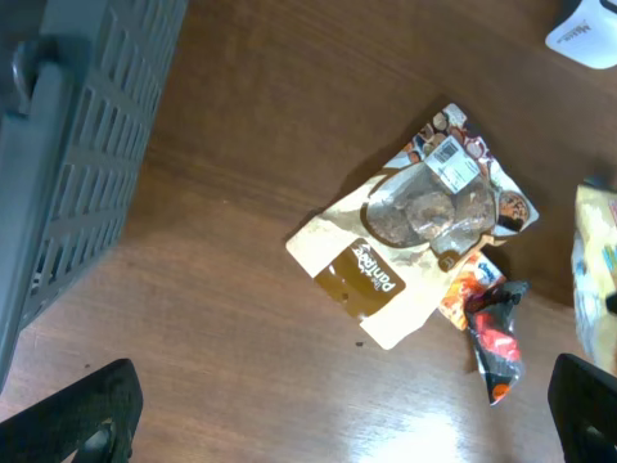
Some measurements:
The snack packet at (x=379, y=250) closer than 20 cm to the fingertips?
Nope.
